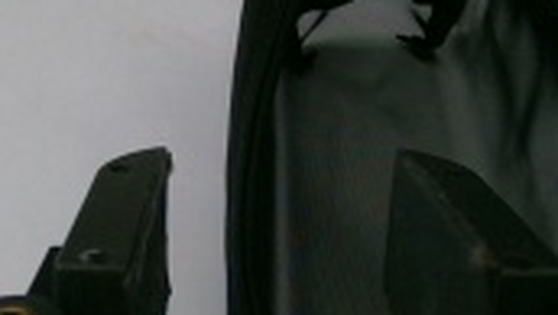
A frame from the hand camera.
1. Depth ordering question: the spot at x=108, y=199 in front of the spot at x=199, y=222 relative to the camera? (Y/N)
Y
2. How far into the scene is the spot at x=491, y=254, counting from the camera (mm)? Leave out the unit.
75
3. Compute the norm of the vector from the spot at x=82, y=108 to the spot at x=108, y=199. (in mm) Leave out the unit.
157
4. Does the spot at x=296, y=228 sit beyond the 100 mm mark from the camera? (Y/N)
Y
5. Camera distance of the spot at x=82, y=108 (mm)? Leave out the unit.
235
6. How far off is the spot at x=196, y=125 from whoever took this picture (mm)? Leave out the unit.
231
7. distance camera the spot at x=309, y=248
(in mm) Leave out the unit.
206
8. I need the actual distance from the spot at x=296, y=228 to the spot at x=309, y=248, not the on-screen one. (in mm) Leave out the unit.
7
